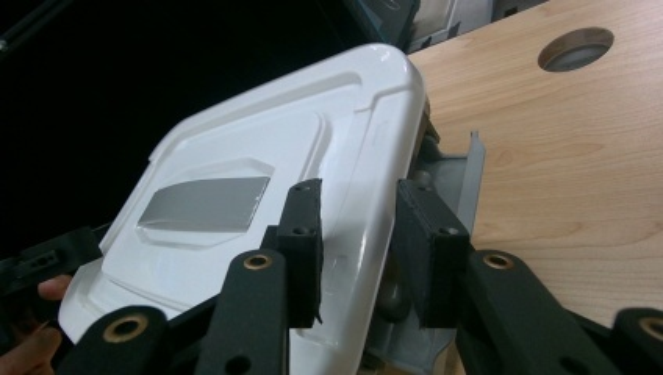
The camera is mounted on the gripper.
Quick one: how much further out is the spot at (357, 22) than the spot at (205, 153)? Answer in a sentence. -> Measured from the camera, the spot at (357, 22) sits behind the spot at (205, 153) by 114.1 centimeters.
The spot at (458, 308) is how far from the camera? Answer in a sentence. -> From the lens, the spot at (458, 308) is about 7.5 centimeters away.
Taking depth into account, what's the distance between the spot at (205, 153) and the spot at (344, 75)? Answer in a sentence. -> The distance from the spot at (205, 153) to the spot at (344, 75) is 12.3 centimeters.
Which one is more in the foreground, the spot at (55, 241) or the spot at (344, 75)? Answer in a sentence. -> In this photo, of the spot at (55, 241) and the spot at (344, 75), the one closer to the camera is the spot at (344, 75).
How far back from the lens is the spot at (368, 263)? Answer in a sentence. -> The estimated depth of the spot at (368, 263) from the camera is 9.4 centimeters.
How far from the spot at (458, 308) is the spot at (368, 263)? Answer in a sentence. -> A straight line from the spot at (368, 263) to the spot at (458, 308) would be 2.7 centimeters long.
